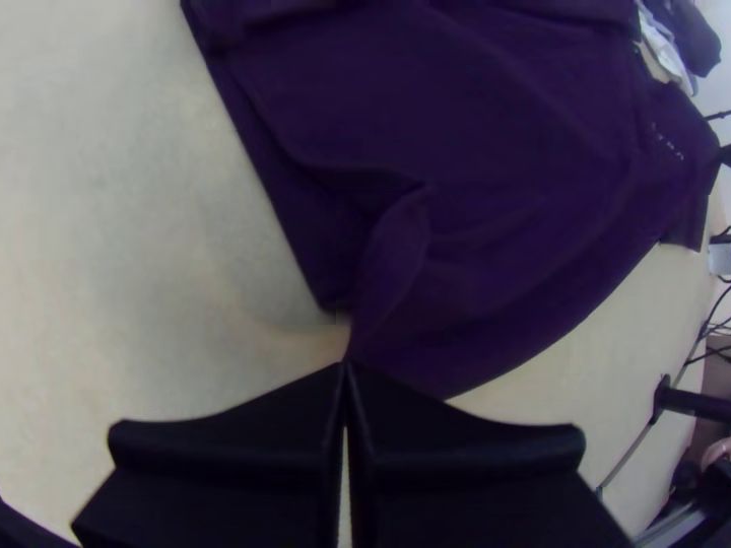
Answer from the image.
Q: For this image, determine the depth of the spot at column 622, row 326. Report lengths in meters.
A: 0.25
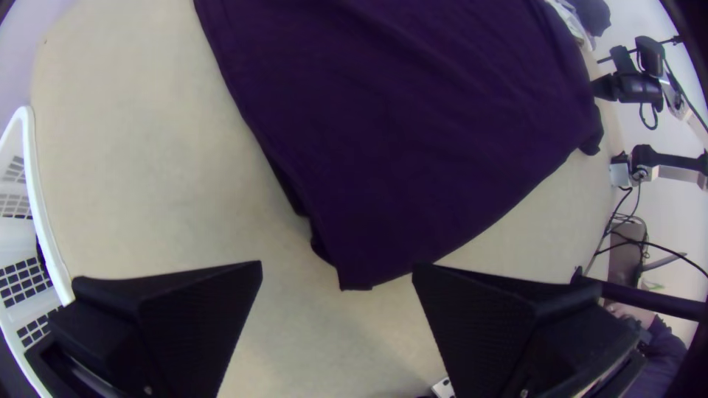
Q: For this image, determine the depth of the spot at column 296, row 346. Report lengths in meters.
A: 0.18
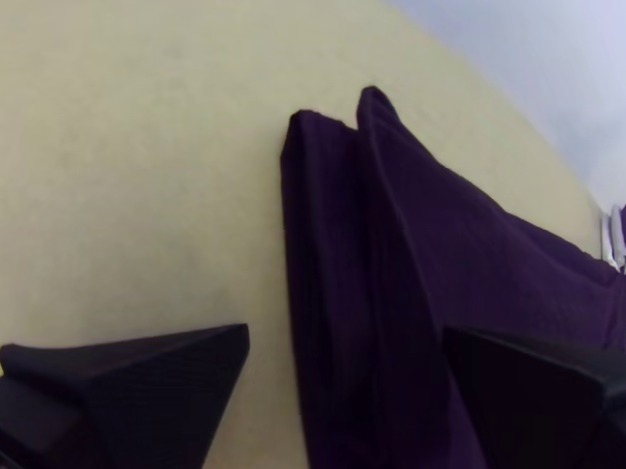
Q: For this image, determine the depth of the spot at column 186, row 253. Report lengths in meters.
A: 0.11
